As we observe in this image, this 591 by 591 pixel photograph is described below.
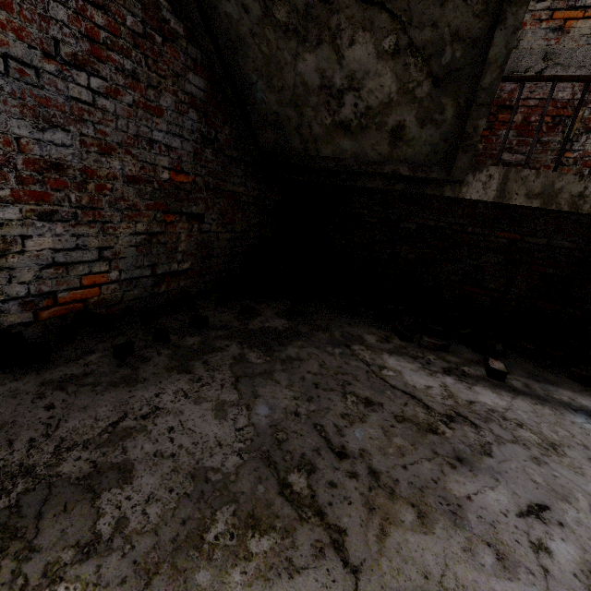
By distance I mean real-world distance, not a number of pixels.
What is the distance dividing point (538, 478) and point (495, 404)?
66 cm

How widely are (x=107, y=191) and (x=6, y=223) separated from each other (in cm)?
65

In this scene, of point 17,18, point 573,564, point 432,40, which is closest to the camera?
point 573,564

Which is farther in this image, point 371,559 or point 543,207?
point 543,207

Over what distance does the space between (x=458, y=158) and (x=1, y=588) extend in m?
3.57

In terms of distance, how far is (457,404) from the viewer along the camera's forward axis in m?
2.06

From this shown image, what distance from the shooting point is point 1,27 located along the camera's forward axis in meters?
1.50

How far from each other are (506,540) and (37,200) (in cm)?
295

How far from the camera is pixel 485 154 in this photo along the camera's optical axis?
13.7 ft

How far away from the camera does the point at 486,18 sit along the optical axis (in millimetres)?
1829

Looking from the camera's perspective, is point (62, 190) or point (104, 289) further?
point (104, 289)

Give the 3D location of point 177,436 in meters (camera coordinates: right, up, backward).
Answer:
(-0.56, -0.67, -1.42)

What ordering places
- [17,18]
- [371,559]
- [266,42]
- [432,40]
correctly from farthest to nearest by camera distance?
[266,42] > [432,40] > [17,18] > [371,559]

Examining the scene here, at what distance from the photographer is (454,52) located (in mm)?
2037

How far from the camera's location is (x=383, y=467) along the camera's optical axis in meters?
1.43

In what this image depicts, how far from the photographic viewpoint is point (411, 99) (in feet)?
7.95

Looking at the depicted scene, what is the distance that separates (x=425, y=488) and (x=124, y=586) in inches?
47.3

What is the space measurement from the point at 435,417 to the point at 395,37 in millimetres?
2610

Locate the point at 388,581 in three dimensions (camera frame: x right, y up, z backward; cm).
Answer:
(31, -95, -98)

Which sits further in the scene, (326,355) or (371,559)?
(326,355)

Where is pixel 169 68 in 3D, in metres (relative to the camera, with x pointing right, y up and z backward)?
(-1.02, 1.83, -2.38)

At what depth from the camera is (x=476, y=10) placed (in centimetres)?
181

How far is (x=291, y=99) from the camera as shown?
283 cm
